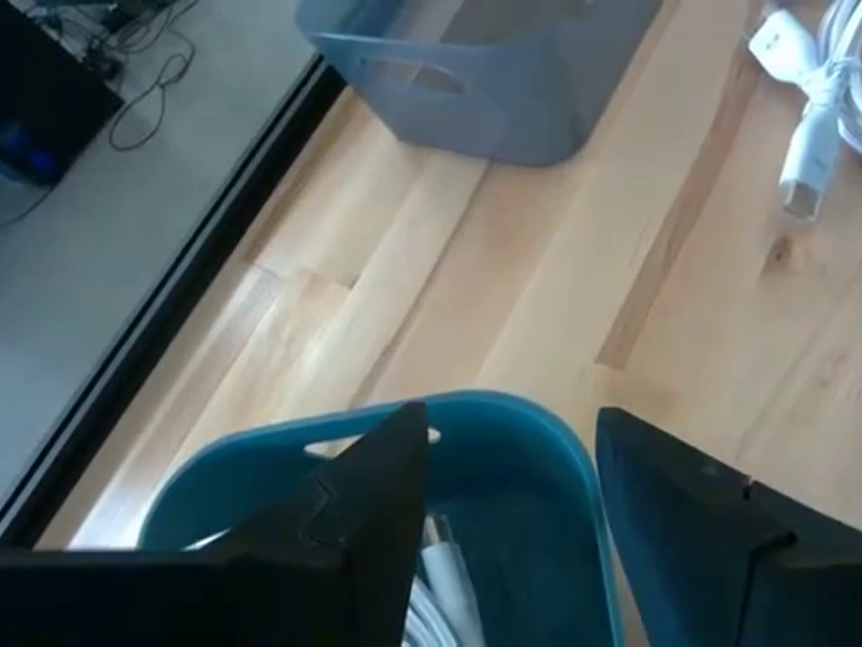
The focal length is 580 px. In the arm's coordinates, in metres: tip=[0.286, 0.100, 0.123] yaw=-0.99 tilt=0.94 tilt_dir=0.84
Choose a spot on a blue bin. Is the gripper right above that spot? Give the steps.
Blue bin: pixel (512, 487)
Going straight down, the gripper lands at: (599, 549)
Offset right in the picture ≈ -0.030 m
Offset up in the picture ≈ 0.024 m
Picture right, in the arm's axes = (cos(yaw), sin(yaw)) = (cos(-0.99), sin(-0.99)) = (0.549, -0.836)
Picture up, in the arm's axes = (-sin(yaw), cos(yaw)) = (0.836, 0.549)
Move = offset right * picture right + offset up * picture up = -0.030 * (0.549, -0.836) + 0.024 * (0.836, 0.549) = (0.004, 0.038) m
Target = tip + move = (0.286, 0.100) + (0.004, 0.038) = (0.290, 0.138) m
Length of the move = sqrt(0.004^2 + 0.038^2) = 0.038 m
Lined up (within 0.02 m)? 0.038 >= 0.02, so no
